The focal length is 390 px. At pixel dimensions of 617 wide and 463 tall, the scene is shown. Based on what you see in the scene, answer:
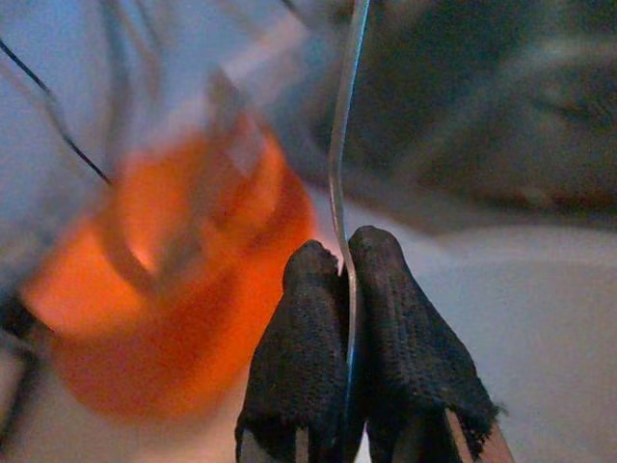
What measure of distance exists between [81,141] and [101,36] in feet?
0.324

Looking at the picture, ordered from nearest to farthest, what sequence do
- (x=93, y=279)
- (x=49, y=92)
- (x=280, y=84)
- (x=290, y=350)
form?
(x=290, y=350), (x=93, y=279), (x=49, y=92), (x=280, y=84)

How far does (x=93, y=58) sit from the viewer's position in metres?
0.354

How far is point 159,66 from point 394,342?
0.423 metres

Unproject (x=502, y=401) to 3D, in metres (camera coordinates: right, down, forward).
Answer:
(0.080, 0.068, 0.160)

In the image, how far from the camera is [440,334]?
0.063 metres

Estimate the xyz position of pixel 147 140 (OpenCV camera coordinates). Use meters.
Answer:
(-0.177, -0.105, 0.420)

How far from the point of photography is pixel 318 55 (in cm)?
46.0

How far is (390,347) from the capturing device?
0.198ft

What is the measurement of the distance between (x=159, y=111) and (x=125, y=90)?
40 millimetres

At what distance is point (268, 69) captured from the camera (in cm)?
46.4

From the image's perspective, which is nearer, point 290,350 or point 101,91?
point 290,350

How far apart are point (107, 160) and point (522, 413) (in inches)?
15.79

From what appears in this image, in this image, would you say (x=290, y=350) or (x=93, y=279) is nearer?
(x=290, y=350)

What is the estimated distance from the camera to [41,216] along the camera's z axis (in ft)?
1.229

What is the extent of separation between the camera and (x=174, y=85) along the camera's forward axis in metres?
0.415

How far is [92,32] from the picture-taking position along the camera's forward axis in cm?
34.8

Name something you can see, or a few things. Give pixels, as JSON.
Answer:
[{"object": "thin metal utensil", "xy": [338, 144]}]
